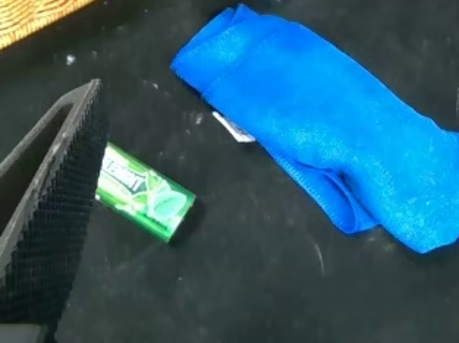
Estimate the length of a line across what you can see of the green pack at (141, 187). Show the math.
Physical span: about 2.9 cm
Edges: (125, 215), (153, 170)
Span in the image = sqrt((153 - 125)^2 + (215 - 170)^2) = 53 px
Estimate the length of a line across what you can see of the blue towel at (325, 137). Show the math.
Physical span: about 8.2 cm
Edges: (296, 179), (370, 73)
Span in the image = sqrt((370 - 296)^2 + (179 - 73)^2) = 129 px
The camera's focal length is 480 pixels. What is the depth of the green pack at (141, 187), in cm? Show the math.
Distance = focal length * physical span / span in the image = 480 * 2.9 / 53 = 26.3 cm
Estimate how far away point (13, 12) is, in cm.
28.3
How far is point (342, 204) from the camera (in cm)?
29.6
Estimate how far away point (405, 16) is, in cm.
38.7
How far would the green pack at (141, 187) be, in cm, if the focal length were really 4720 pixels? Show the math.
Distance = focal length * physical span / span in the image = 4720 * 2.9 / 53 = 258.3 cm
